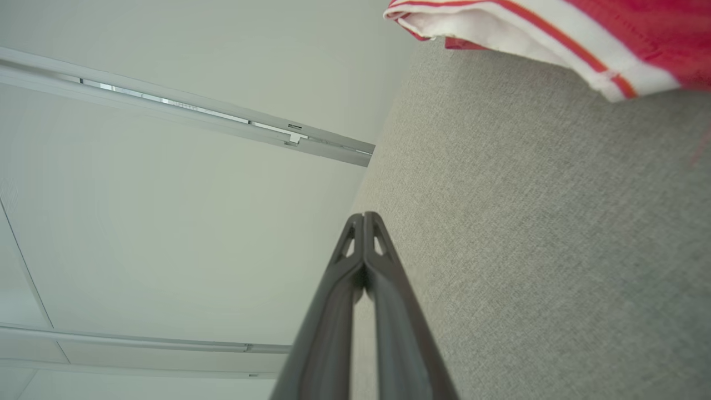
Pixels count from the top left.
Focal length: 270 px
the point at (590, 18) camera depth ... 10.2 cm
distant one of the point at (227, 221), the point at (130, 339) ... the point at (130, 339)
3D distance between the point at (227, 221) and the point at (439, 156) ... 69.3 cm
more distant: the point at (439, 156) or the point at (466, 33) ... the point at (439, 156)
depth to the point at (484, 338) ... 16.6 cm
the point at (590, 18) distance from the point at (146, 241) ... 96.6 cm
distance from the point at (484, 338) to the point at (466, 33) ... 17.7 cm
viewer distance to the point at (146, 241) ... 76.1 cm
